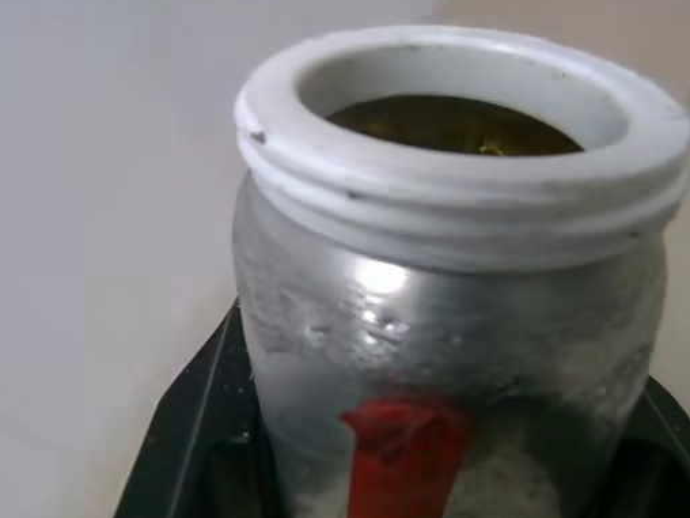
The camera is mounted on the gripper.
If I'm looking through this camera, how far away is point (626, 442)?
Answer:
6 centimetres.
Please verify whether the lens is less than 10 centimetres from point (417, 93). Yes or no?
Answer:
Yes.
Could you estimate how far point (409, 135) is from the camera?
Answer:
7 centimetres.
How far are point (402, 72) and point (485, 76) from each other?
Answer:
1 centimetre.
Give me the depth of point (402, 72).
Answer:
6 centimetres.
